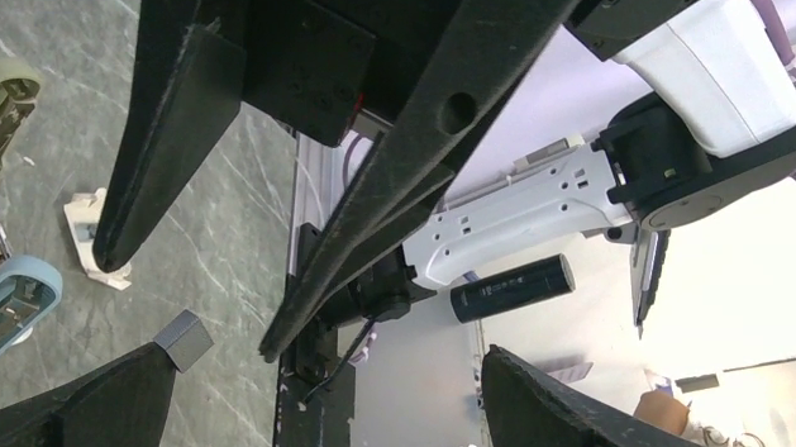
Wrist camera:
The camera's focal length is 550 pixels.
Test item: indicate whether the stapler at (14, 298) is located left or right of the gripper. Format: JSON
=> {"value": "left"}
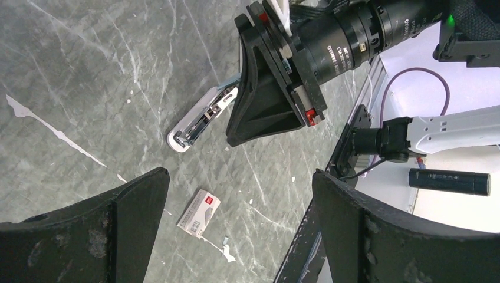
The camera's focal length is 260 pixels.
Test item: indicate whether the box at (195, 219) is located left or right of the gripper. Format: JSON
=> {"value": "left"}
